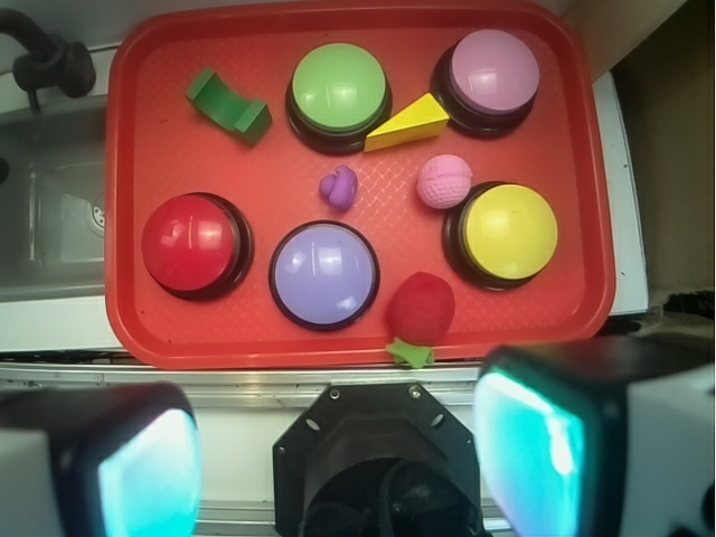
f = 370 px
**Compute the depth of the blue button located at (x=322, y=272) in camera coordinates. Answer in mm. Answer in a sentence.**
The blue button located at (x=322, y=272) lies at roughly 265 millimeters from the camera.

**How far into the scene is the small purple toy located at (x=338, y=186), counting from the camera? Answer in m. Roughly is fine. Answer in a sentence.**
The z-distance from the camera to the small purple toy located at (x=338, y=186) is 0.27 meters.

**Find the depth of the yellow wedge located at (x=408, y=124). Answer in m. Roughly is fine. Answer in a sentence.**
The camera sees the yellow wedge located at (x=408, y=124) at a depth of 0.28 meters.

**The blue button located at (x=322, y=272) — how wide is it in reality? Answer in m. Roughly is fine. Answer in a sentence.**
The estimated width of the blue button located at (x=322, y=272) is 0.08 meters.

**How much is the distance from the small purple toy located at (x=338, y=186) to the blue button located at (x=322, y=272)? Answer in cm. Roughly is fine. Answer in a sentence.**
From the small purple toy located at (x=338, y=186) to the blue button located at (x=322, y=272) it is 7 centimeters.

